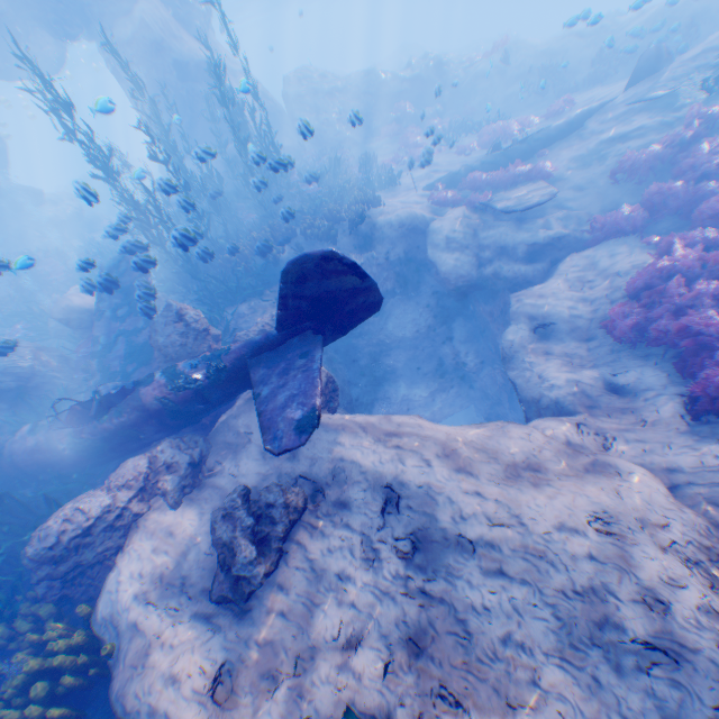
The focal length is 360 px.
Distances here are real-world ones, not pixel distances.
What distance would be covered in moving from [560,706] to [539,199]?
38.8 ft

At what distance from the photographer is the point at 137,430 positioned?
772 centimetres

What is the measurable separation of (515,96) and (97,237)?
31.8 m

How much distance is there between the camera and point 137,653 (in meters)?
4.71

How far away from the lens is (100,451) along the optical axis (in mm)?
8000

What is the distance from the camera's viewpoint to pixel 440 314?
1517cm

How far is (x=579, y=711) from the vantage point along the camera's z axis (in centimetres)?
352

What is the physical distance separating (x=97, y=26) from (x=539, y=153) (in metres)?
24.8

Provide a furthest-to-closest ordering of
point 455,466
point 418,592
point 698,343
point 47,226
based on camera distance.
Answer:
1. point 47,226
2. point 698,343
3. point 455,466
4. point 418,592

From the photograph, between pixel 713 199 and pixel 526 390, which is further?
pixel 713 199

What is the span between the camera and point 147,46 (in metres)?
19.0

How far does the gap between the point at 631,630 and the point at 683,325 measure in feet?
20.4

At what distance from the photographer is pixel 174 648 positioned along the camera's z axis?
461cm

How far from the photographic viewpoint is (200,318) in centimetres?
916

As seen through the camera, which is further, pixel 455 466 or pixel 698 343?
pixel 698 343

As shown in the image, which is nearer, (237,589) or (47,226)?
(237,589)

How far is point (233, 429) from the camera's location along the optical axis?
7.65 m

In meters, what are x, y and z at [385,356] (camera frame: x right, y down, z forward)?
(1.16, -0.12, 15.79)

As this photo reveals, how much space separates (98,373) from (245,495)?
316 inches

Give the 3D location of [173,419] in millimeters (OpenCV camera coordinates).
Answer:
(-3976, 1285, 7688)

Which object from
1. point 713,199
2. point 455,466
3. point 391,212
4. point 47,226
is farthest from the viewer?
point 47,226

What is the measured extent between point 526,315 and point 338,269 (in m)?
6.14

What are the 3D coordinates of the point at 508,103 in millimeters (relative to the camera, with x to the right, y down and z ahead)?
(9659, -16585, 23328)
